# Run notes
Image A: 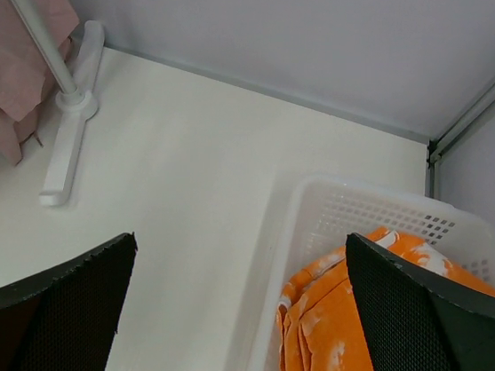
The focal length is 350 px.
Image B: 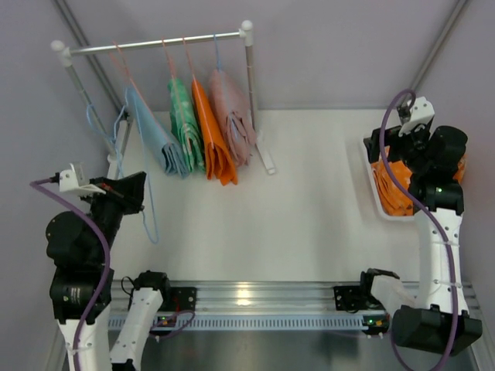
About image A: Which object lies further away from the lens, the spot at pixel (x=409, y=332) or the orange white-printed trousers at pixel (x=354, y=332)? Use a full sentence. Looking at the spot at pixel (x=409, y=332) and the orange white-printed trousers at pixel (x=354, y=332), the one further back is the orange white-printed trousers at pixel (x=354, y=332).
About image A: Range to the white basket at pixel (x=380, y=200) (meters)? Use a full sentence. The distance from the camera to the white basket at pixel (x=380, y=200) is 0.439 m.
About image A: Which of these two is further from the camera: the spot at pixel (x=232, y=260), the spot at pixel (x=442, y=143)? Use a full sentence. For the spot at pixel (x=232, y=260) versus the spot at pixel (x=442, y=143), the deeper object is the spot at pixel (x=442, y=143).
